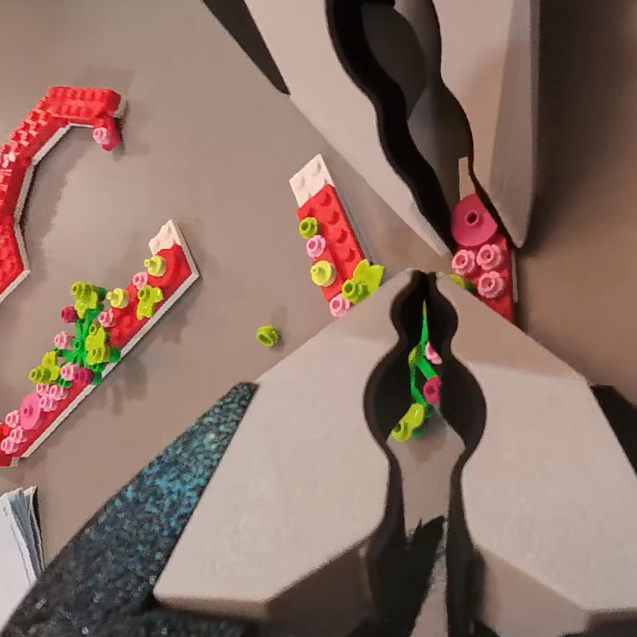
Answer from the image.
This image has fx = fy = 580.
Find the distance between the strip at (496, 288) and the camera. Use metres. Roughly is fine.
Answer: Depth: 0.15 m.
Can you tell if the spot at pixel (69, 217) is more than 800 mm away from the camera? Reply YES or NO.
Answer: NO
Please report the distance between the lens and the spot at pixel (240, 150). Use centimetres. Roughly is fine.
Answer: Looks like 25 cm.
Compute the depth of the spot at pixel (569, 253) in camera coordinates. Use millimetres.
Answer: Around 151 mm.
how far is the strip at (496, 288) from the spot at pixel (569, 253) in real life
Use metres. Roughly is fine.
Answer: Roughly 0.02 m in a straight line.
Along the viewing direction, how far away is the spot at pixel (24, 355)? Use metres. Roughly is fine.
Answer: Maybe 0.32 m.
